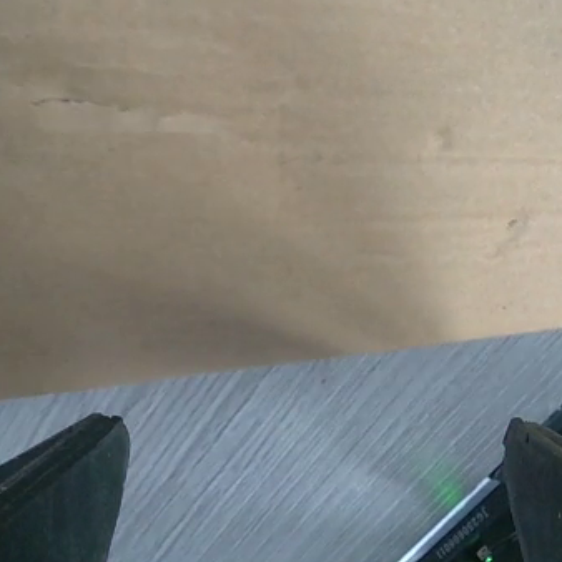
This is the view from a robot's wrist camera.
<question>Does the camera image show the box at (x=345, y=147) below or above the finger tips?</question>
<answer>above</answer>
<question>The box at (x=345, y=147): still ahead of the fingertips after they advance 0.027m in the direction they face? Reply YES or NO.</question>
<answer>NO</answer>
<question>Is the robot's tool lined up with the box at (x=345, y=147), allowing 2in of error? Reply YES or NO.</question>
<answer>NO</answer>
